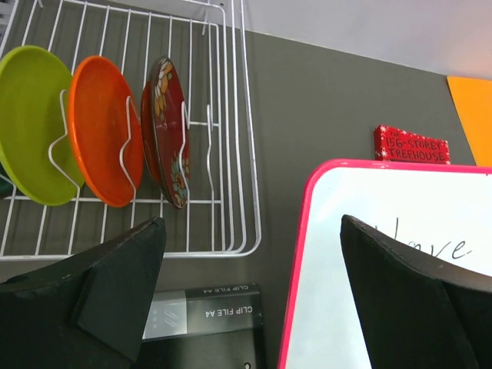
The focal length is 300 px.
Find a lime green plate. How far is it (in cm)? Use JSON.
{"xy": [31, 122], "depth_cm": 27.0}
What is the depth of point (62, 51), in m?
0.410
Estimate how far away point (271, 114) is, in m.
0.469
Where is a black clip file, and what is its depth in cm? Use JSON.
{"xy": [204, 312], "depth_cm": 32.7}
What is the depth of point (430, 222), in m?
0.252
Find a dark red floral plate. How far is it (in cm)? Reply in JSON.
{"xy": [171, 131], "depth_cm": 32.6}
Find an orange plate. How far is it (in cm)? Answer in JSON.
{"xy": [104, 131], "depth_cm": 29.1}
